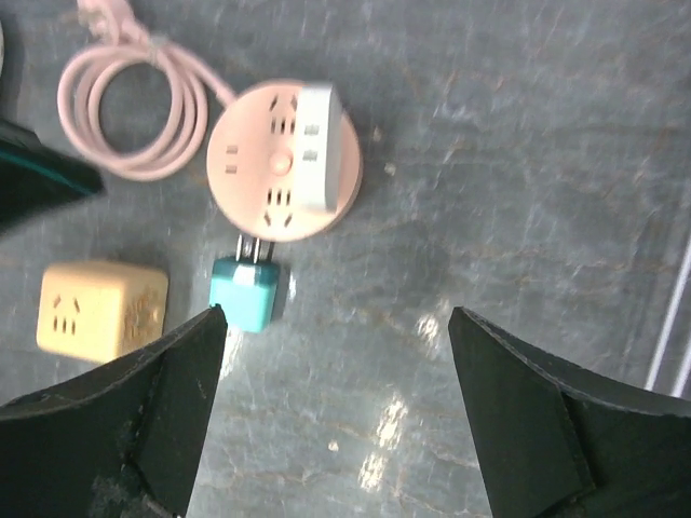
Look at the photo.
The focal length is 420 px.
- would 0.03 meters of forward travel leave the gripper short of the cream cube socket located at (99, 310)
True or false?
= True
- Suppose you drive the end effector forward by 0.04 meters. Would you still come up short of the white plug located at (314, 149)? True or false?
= True
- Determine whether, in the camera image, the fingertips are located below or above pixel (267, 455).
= Above
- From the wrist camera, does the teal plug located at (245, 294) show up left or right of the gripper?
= left
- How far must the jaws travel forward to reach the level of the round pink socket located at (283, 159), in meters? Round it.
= 0.14
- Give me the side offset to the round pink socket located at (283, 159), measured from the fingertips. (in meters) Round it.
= left 0.04
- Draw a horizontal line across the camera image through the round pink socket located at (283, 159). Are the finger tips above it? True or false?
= False
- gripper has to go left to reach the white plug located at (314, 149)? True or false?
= True
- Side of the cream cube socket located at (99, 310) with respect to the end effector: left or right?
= left
